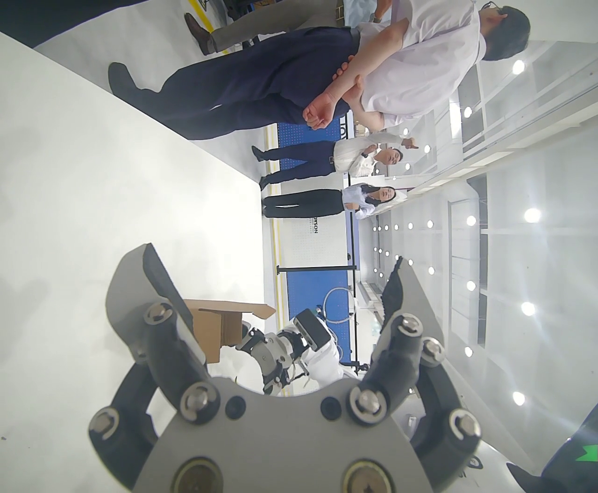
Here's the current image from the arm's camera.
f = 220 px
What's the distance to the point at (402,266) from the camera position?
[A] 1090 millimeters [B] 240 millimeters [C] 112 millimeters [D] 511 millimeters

C

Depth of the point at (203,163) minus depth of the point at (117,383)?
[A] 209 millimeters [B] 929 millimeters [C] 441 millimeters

A

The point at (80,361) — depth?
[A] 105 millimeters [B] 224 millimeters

B

